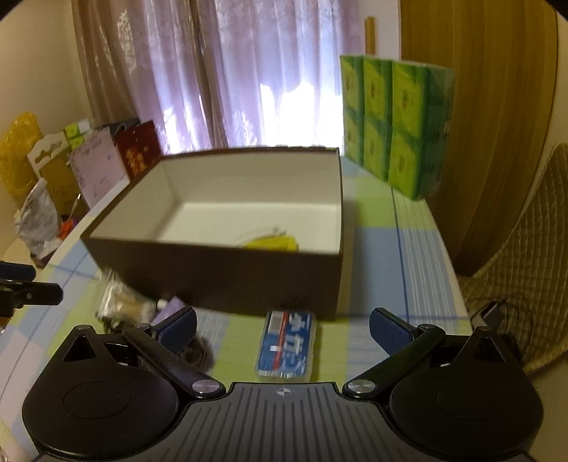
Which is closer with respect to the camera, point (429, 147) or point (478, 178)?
point (429, 147)

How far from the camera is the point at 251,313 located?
1.031ft

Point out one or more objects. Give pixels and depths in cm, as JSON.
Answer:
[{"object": "toothpaste box", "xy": [287, 345], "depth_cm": 25.3}, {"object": "brown box", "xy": [227, 274], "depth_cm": 26.8}]

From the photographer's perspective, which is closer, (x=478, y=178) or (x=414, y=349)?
(x=414, y=349)

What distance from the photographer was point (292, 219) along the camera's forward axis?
453 millimetres

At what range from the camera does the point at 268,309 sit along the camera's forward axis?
0.987 feet

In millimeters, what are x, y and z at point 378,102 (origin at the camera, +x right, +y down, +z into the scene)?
(185, -271, 432)

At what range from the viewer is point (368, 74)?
41.7cm

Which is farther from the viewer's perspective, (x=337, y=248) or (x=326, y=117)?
(x=326, y=117)

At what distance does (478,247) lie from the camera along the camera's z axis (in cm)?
71.9

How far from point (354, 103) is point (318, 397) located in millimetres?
582

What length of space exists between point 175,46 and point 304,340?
5.100 feet

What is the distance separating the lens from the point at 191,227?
459 millimetres

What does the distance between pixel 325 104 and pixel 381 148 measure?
0.95m

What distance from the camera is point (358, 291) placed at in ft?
1.09

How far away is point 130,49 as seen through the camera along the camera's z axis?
1.08 m

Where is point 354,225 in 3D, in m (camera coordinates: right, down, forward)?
(0.121, -0.031, 0.427)

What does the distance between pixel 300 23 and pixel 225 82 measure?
514 millimetres
